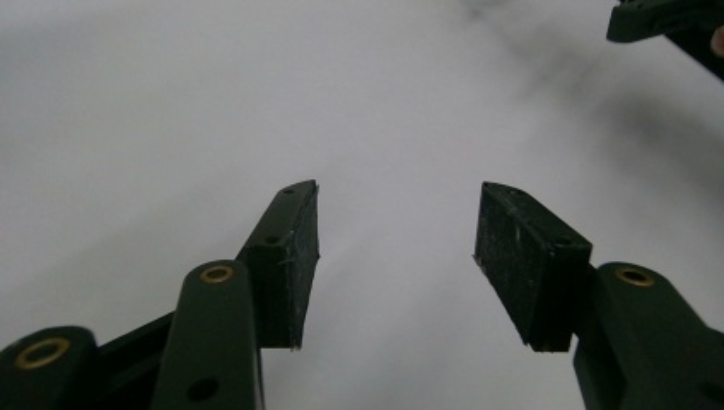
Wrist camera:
<question>Estimate the distance that separates the surface at <36, 17> and the surface at <354, 304>. I need it in centimetres.</question>
<answer>20.0 centimeters</answer>
<question>Estimate the distance that separates the surface at <287, 274> and the surface at <567, 363>. I need it in centimetres.</question>
<answer>17.2 centimeters</answer>
<question>Estimate the distance that separates the surface at <444, 84> and the surface at <31, 263>. I need it in centimetres.</question>
<answer>23.1 centimeters</answer>
